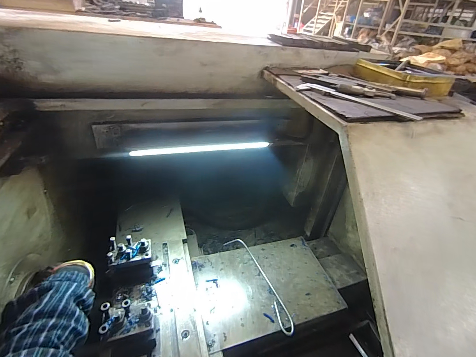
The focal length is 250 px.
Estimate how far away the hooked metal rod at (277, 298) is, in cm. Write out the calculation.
Endpoints: (230, 240), (294, 333)
Physical size ≈ 35.3 cm
Size in the image = √((294 − 230)² + (333 − 240)²) = 113 px
Depth = focal length × physical size / size in the image = 250 × 35.3 / 113 = 78.1 cm
